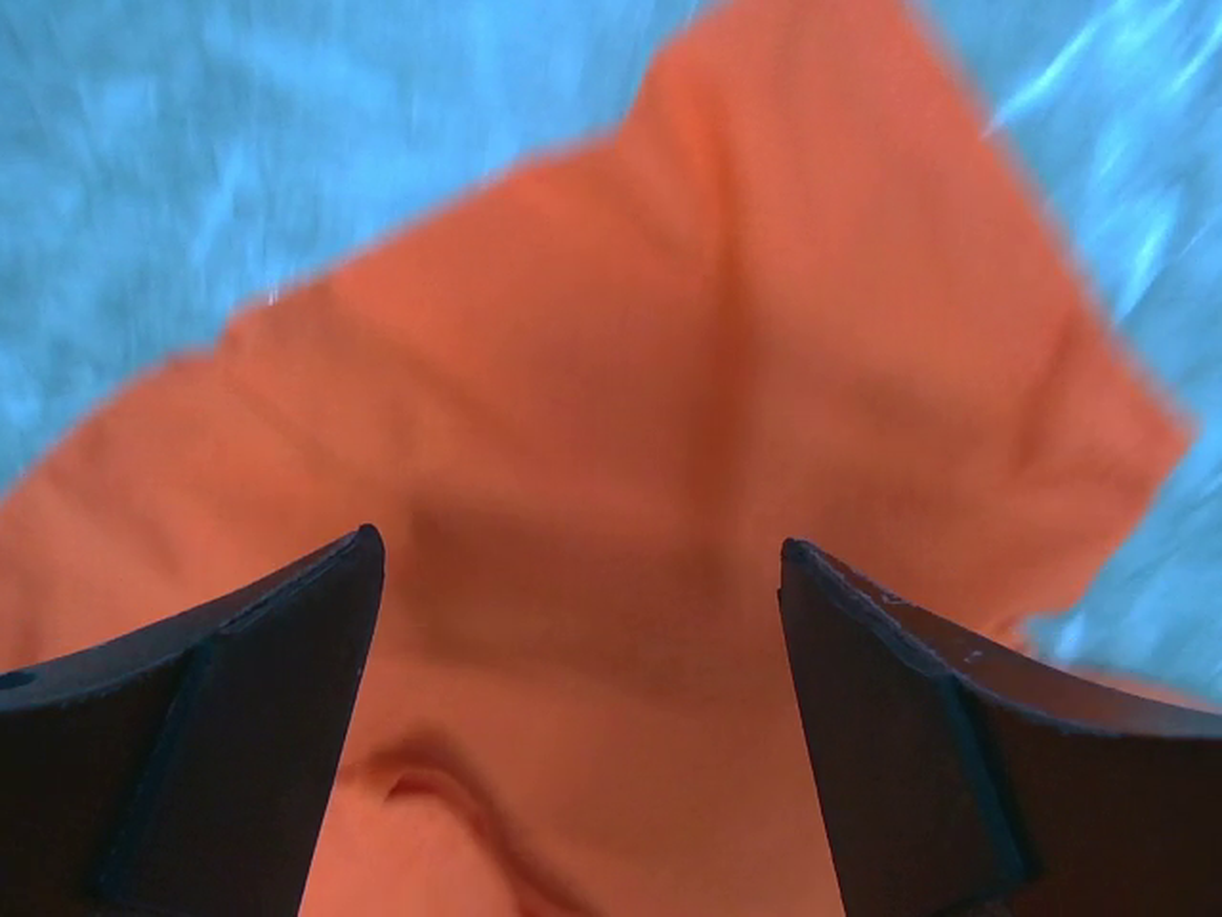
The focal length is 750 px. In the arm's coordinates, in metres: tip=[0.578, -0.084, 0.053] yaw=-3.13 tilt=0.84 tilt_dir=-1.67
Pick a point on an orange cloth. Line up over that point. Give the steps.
Orange cloth: pixel (783, 310)
Going straight down, the gripper lands at: (568, 530)
Error right in the picture ~ 0.051 m
Error up in the picture ~ 0.052 m
Picture right, in the arm's axes = (cos(yaw), sin(yaw)) = (cos(-3.13), sin(-3.13)) = (-1.000, -0.012)
Picture up, in the arm's axes = (-sin(yaw), cos(yaw)) = (0.012, -1.000)
Move = error right * picture right + error up * picture up = 0.051 * (-1.000, -0.012) + 0.052 * (0.012, -1.000) = (-0.050, -0.053) m
New position = tip + move = (0.578, -0.084) + (-0.050, -0.053) = (0.528, -0.137) m
Length of the move = sqrt((-0.050)**2 + (-0.053)**2) = 0.073 m
Lined up to begin with (within 0.02 m)? 0.073 >= 0.02, so no
